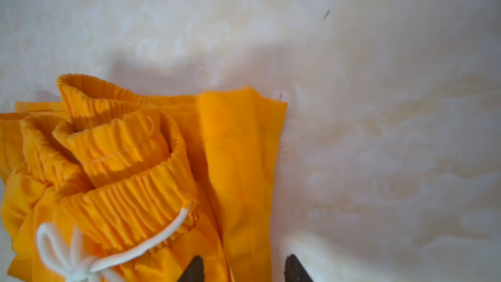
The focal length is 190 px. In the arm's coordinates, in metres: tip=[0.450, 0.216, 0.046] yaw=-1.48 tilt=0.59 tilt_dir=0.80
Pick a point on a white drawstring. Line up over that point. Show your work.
White drawstring: at (78, 269)
Where the gripper would land: (260, 238)
Gap right in the image ≈ -0.082 m
Gap up in the image ≈ -0.006 m
Image right, in the arm's axes = (cos(yaw), sin(yaw)) = (cos(-1.48), sin(-1.48)) = (0.091, -0.996)
Image up, in the arm's axes = (-sin(yaw), cos(yaw)) = (0.996, 0.091)
Move = gap right * image right + gap up * image up = -0.082 * (0.091, -0.996) + (-0.006) * (0.996, 0.091) = (-0.013, 0.081) m
Goal = tip + move = (0.450, 0.216) + (-0.013, 0.081) = (0.437, 0.297) m
Length of the move = sqrt((-0.013)^2 + 0.081^2) = 0.082 m
Already lined up (within 0.02 m)? 0.082 >= 0.02, so no
